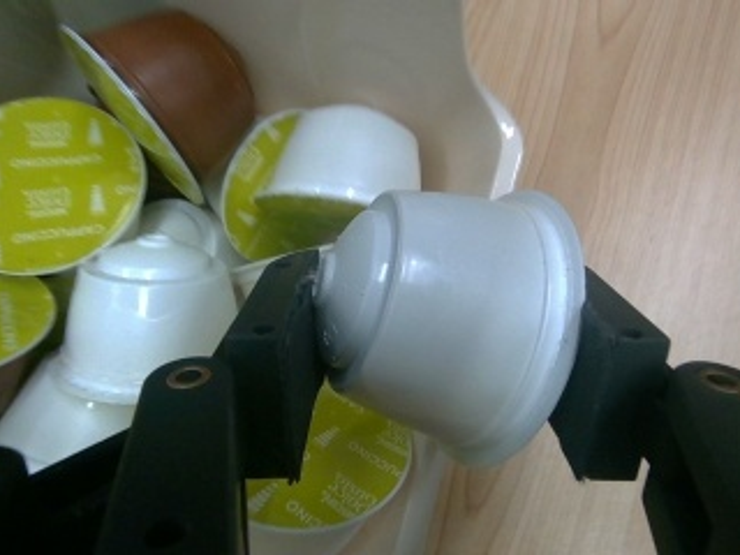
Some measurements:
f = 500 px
depth of the white coffee capsule at (454, 317)
Measure in inches. A rough figure will do. Digits only. 3
the camera and point (206, 89) more than 3 inches apart? (yes/no) Yes
How far into the scene is point (600, 456), counting from the camera, in inches? A rough figure will do. Digits only. 3
Length of the straight line joining the white coffee capsule at (454, 317) and point (206, 89), in inches? A rough figure will do. Digits only. 4
How much distance lies between point (576, 75) and point (338, 123), point to point, in inches? A rough figure will do. Digits only. 4
How far is point (600, 456) from point (17, 315), in inches? A rough figure will do. Digits only. 5
How far from the camera would you say point (637, 52) is, in inches? A rough figure will do. Digits only. 7
Point (539, 285) further away than point (17, 315)? (yes/no) No
